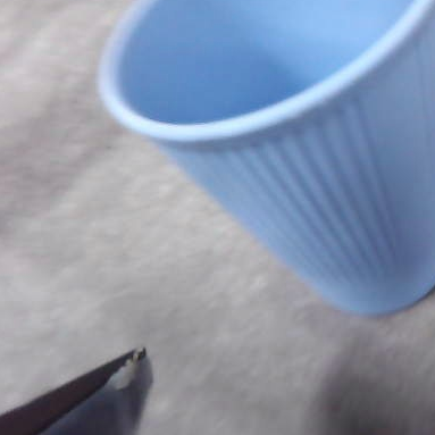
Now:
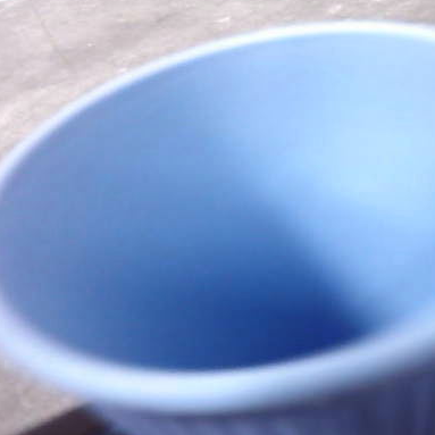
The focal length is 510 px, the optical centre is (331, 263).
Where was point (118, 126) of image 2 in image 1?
[166, 7]
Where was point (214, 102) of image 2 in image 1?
out of view
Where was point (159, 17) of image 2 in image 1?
out of view
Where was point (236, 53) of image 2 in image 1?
out of view
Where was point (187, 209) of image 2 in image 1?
[224, 64]
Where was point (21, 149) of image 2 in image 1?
[113, 31]
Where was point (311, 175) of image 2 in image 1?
[308, 23]
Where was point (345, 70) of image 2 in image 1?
out of view
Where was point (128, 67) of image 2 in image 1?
out of view
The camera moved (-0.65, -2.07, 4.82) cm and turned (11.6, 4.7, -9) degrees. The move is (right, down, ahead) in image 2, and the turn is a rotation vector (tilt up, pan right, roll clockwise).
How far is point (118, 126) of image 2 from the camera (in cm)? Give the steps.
Match in image 1: (166, 7)
Lens distortion: small
Without the rotation = (166, 7) rotated by (-11.6, -4.7, 9) degrees = (166, 97)
Disparity in x = 166 − 118 = 48 px
Pixels from centre = 166 − 331 = -165 px
Depth = (focal length × move right − pixels from centre × move ahead) / disparity = (510 × (-0.65) − (-165) × 4.82) / 48 = (-331.5 − (-795.3)) / 48 = 463.8 / 48 = 9.7 cm
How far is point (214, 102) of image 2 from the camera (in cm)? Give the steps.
Match in image 1: out of view, so can't triangulate
Depth by eye ≈ 10.4 cm
